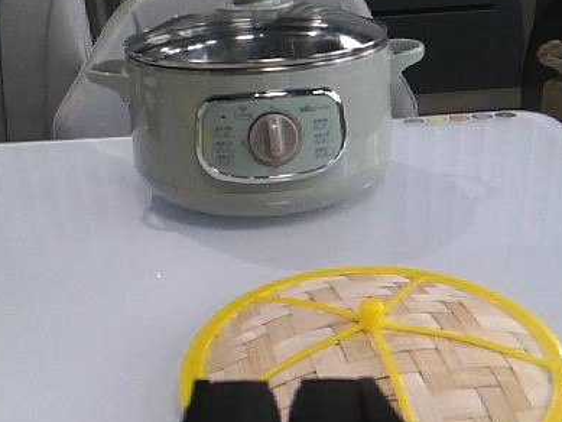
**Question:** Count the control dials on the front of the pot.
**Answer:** One dial

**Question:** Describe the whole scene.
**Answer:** An electric pot with a clear lid and a control dial on its front stands on a white table. Closer to the camera lies a round woven bamboo piece with a yellow rim, yellow spokes and a small knob. Dark gripper tips show at the bottom edge, and light-coloured chair backs are visible behind the table.

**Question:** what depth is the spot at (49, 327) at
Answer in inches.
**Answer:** 18.9 in.

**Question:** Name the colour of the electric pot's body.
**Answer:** Pale grey-green

